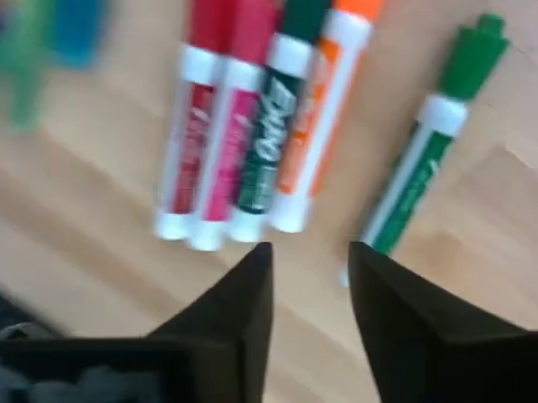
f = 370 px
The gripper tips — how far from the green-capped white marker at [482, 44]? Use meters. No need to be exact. about 0.10 meters
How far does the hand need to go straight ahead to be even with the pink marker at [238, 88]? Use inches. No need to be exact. about 2 inches
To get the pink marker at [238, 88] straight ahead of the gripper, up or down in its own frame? up
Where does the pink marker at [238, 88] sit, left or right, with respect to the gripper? left
